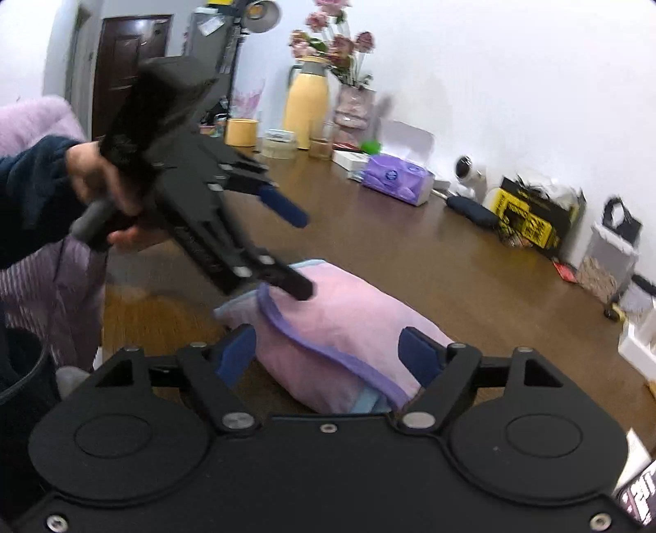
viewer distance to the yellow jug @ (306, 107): 34.2 in.
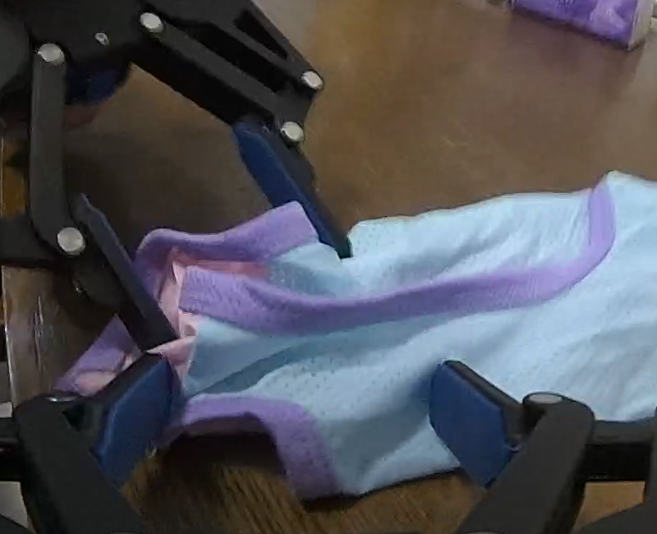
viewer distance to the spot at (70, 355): 7.4 in.
